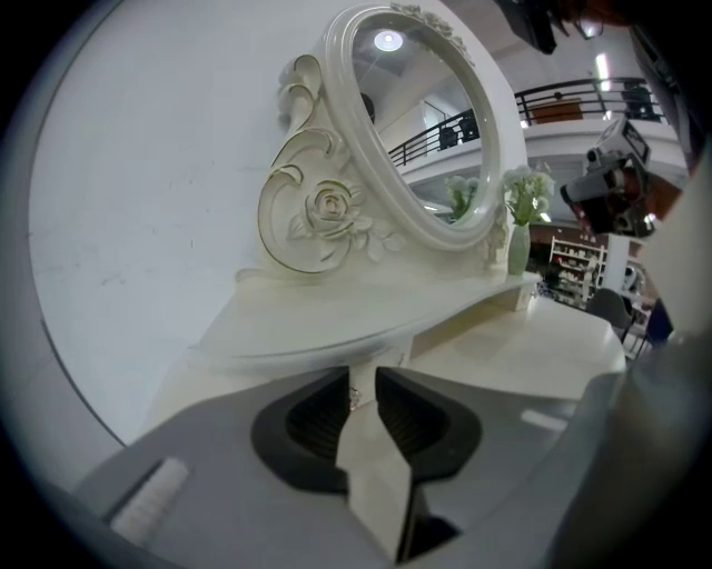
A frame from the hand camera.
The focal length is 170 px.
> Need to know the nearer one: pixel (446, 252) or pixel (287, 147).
Pixel (287, 147)
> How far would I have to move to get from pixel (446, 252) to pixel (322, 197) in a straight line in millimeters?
Around 270mm
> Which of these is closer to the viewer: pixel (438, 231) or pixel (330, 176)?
Pixel (330, 176)
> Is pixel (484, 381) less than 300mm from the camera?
Yes
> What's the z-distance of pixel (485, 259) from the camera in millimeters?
Around 422mm
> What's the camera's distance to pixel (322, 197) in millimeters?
Around 187mm
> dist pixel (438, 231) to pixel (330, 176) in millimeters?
Around 212mm
